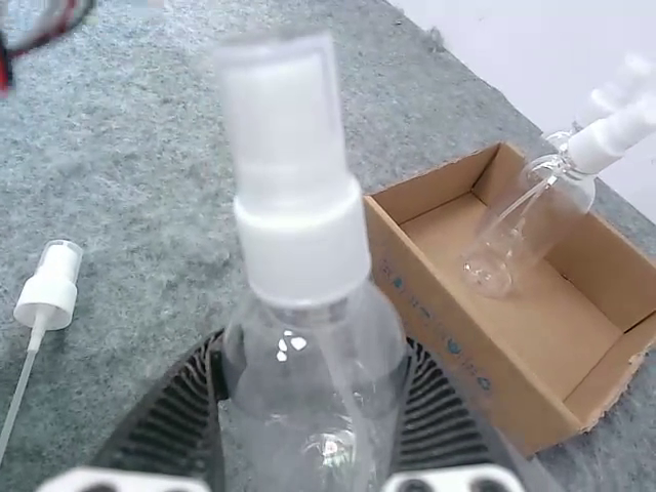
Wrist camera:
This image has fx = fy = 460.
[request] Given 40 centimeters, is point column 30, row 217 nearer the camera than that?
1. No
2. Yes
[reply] 2.
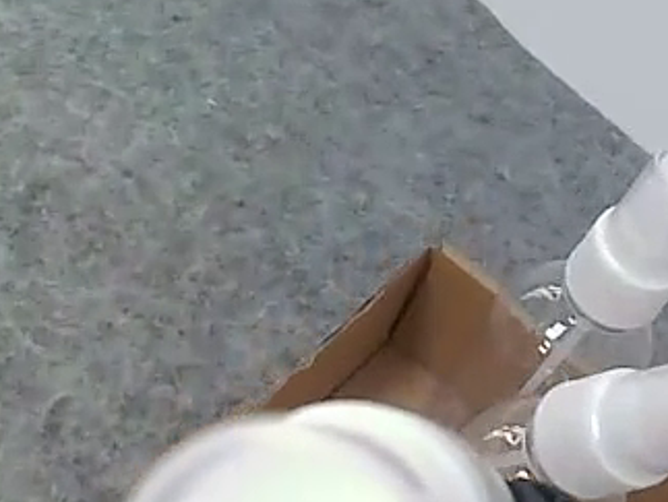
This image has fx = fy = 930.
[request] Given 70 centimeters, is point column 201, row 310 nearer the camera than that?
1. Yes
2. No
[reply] 1.
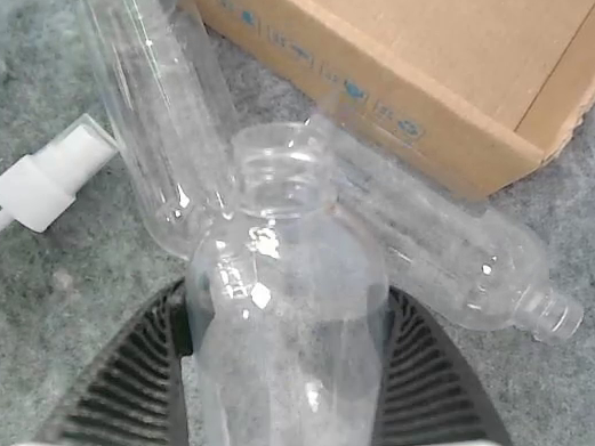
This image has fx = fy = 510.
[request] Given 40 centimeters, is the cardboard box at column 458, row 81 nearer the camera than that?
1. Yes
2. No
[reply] 1.
